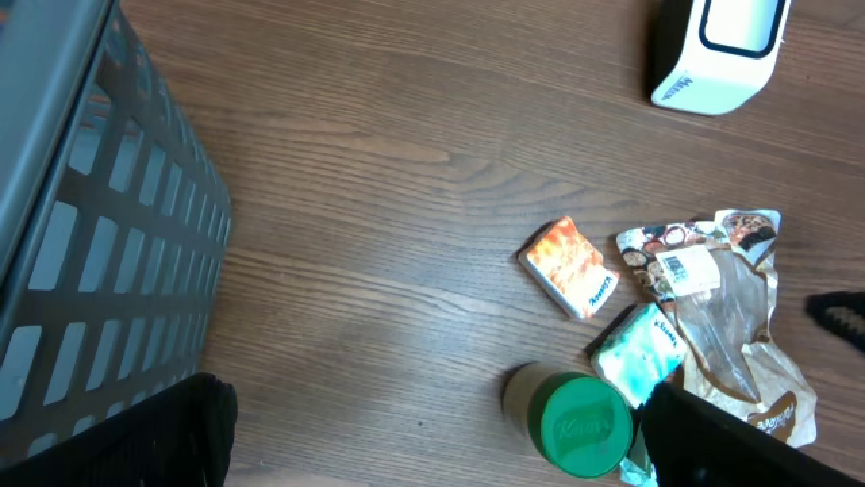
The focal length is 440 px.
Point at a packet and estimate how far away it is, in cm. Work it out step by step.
Pixel: (562, 261)
Edges: (541, 235), (602, 305)
Span in the image = sqrt((602 - 541)^2 + (305 - 235)^2) = 93 px
Actual span: about 7.6 cm
Depth = focal length * actual span / span in the image = 440 * 7.6 / 93 = 36.0 cm
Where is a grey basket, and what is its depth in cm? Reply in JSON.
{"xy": [115, 202], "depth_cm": 15.5}
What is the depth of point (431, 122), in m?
0.399
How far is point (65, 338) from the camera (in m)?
0.137
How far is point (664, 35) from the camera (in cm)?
42.0
